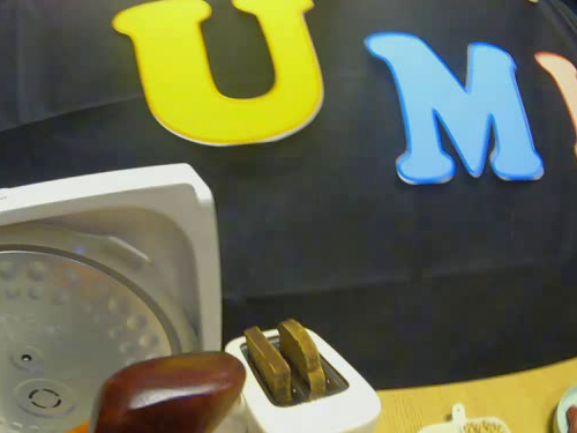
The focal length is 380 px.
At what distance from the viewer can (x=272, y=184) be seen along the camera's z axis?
0.59m

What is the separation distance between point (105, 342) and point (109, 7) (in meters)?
0.65

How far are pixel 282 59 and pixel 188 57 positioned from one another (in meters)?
0.15

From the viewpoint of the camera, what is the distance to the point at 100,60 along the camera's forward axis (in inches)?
20.86

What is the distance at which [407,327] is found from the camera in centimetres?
63.2

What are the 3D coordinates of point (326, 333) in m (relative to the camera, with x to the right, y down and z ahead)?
(0.076, 0.217, 0.620)

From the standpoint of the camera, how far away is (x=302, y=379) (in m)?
0.34

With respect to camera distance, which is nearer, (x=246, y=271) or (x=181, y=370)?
(x=181, y=370)

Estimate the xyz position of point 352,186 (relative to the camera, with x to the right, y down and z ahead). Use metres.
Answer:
(0.108, -0.055, 0.604)

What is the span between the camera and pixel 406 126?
60.7 cm

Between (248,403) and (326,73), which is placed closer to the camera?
(248,403)

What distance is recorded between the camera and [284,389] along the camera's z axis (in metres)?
0.32

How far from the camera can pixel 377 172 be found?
0.61 metres

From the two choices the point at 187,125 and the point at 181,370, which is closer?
the point at 181,370

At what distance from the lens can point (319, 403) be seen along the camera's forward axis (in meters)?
0.31

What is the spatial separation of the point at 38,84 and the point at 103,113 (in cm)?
14.8

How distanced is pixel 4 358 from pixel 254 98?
0.52 meters

